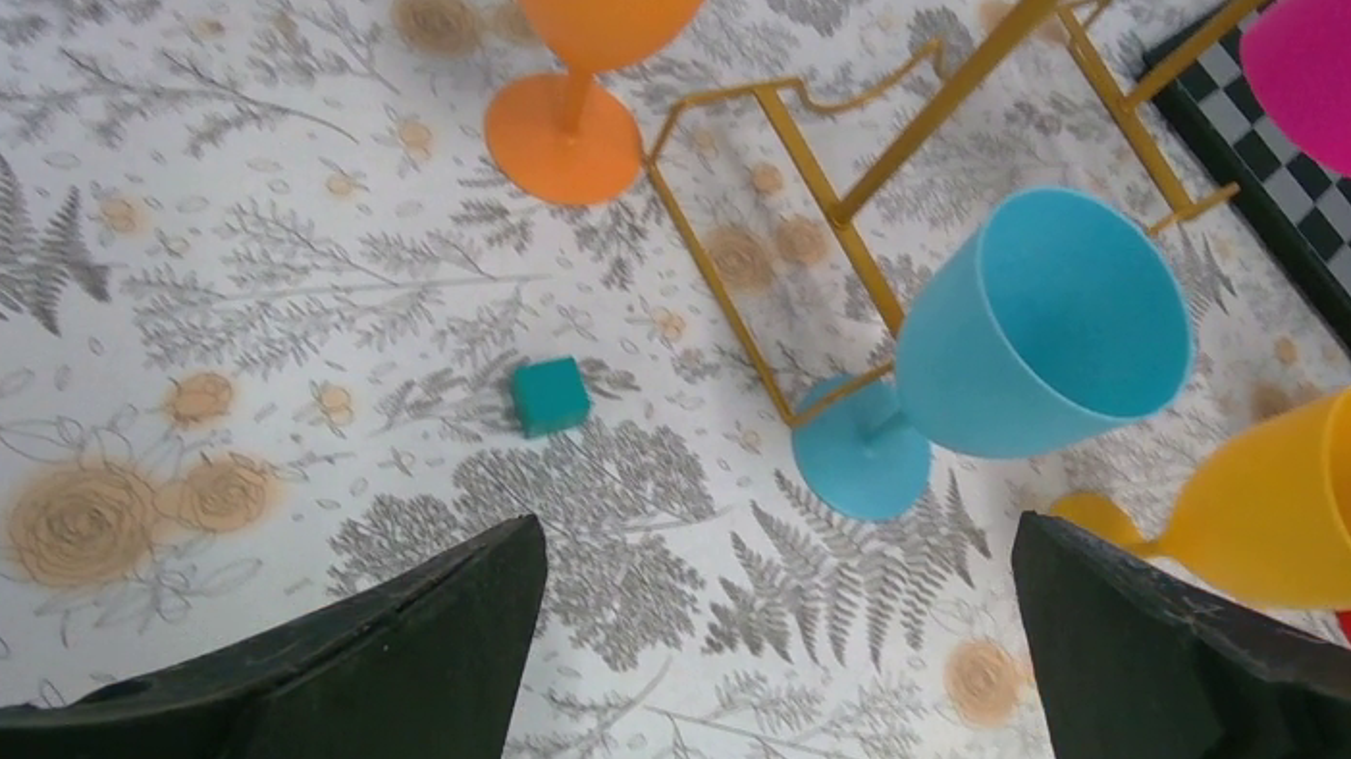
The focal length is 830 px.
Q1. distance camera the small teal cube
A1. 33.7 centimetres

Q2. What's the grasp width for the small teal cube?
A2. 2.8 centimetres

